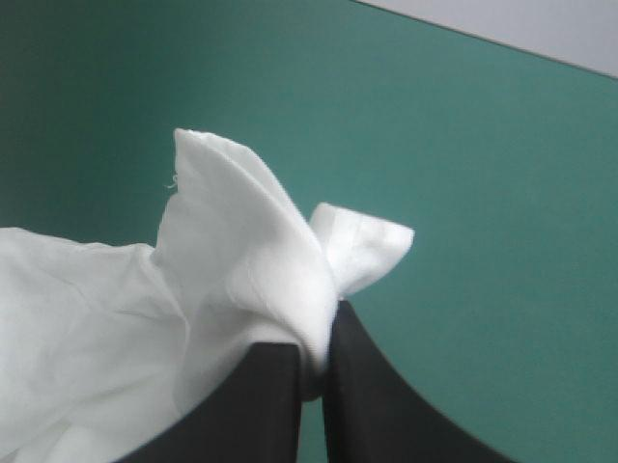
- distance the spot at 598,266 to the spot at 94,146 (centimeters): 39.8
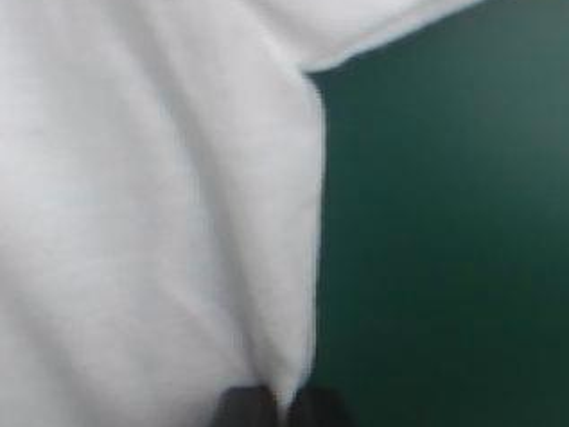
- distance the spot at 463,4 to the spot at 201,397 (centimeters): 5.7
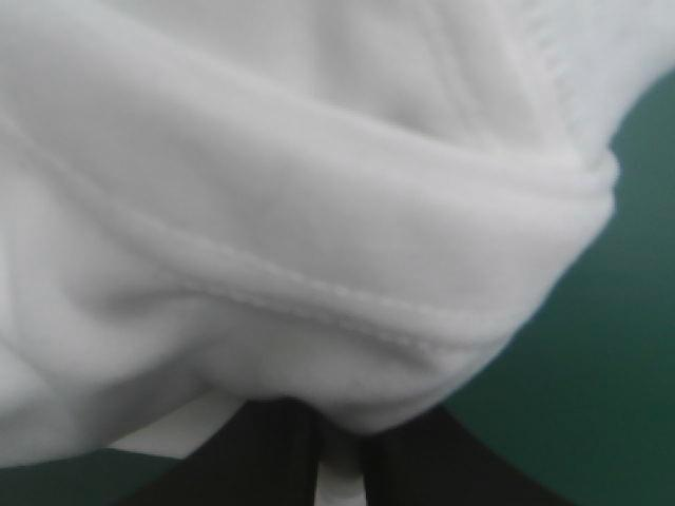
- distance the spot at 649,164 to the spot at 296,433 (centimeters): 9.7
